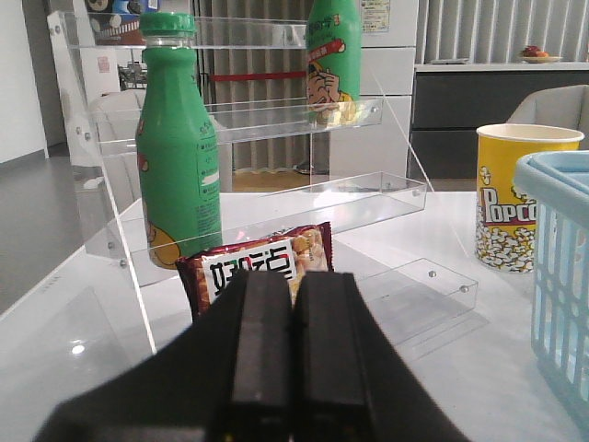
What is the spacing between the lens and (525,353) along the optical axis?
0.433 m

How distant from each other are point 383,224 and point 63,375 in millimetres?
520

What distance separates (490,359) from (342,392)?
0.410 m

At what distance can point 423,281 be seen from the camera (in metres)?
0.570

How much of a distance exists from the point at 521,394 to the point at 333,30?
0.397 meters

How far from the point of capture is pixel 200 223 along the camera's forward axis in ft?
1.247

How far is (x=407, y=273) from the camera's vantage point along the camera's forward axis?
0.589 meters

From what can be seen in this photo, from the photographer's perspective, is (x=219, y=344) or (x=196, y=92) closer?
(x=219, y=344)

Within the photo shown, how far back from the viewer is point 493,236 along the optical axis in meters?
0.585

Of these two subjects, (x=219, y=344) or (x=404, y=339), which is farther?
(x=404, y=339)

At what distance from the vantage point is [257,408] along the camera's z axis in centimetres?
7.2

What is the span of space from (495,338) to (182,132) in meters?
0.362

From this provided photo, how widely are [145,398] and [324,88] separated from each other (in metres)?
0.490

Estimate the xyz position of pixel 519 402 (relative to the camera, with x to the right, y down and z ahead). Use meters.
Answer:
(0.183, 0.165, 0.370)

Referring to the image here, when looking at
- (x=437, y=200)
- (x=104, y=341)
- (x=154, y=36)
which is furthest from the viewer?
(x=437, y=200)

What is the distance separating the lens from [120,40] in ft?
1.481

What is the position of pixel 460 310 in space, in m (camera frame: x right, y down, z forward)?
(0.184, 0.123, 0.506)

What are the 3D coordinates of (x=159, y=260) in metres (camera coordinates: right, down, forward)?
(-0.112, 0.049, 0.373)

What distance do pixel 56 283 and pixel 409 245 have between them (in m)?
0.489

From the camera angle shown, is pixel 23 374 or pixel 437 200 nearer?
pixel 23 374

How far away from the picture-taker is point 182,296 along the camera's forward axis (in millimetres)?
546

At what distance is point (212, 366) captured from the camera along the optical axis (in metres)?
0.075

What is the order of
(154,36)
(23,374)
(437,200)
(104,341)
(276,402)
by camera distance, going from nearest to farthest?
(276,402) < (154,36) < (23,374) < (104,341) < (437,200)
